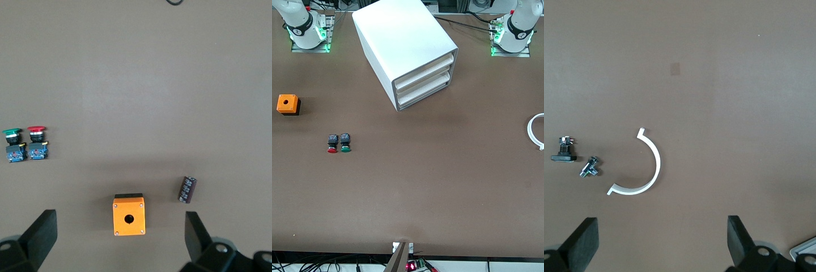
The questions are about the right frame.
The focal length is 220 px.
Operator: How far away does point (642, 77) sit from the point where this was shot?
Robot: 21.0 in
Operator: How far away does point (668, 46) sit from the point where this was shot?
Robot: 20.7 in
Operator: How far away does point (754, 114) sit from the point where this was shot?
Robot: 21.3 in
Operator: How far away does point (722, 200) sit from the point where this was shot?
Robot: 22.4 in
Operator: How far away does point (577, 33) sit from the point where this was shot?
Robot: 20.6 in
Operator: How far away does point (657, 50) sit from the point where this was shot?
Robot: 20.7 in
